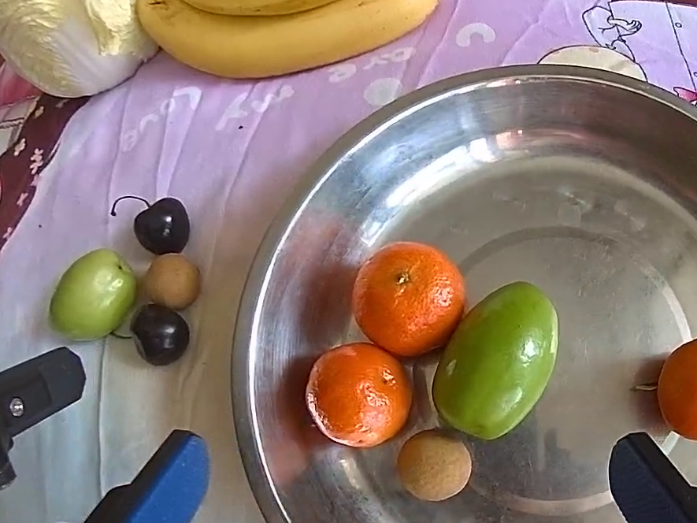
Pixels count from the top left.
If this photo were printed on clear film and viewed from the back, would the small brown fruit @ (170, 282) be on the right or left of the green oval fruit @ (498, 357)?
right
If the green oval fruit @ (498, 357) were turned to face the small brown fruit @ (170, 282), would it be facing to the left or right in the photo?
left
